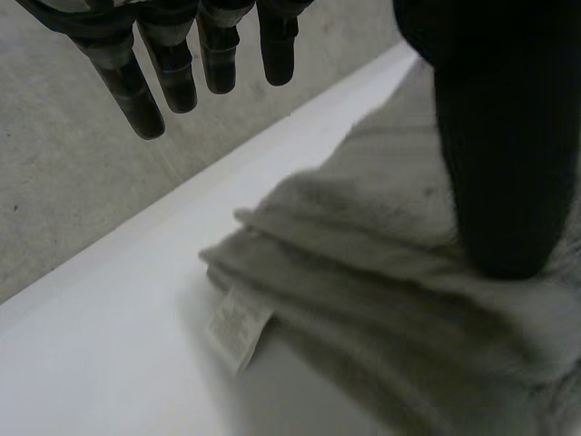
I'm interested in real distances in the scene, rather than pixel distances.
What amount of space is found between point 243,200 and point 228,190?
5.1 cm

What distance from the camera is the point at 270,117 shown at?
0.668 meters

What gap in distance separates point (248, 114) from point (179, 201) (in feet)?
0.713

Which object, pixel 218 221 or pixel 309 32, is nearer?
pixel 218 221

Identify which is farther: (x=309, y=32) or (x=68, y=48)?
(x=309, y=32)

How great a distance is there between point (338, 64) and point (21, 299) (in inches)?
26.56

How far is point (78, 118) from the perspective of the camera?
0.513m

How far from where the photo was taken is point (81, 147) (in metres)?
0.520

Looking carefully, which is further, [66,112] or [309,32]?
[309,32]

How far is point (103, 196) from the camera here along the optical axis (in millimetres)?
544

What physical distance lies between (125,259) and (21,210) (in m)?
0.190

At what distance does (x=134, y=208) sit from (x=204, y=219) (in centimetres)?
19.0

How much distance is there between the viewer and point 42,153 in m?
0.497

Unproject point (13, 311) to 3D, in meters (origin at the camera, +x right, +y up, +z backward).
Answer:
(-0.349, -0.113, -0.443)

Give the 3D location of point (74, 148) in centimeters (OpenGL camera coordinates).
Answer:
(-31.6, 10.6, -51.6)

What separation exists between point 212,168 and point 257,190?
175 millimetres

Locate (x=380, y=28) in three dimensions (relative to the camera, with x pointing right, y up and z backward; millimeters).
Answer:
(196, 421, -774)

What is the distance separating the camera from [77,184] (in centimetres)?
52.4

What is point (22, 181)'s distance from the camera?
49.0 centimetres

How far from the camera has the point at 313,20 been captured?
0.687 m

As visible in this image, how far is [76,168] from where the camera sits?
52.1 centimetres
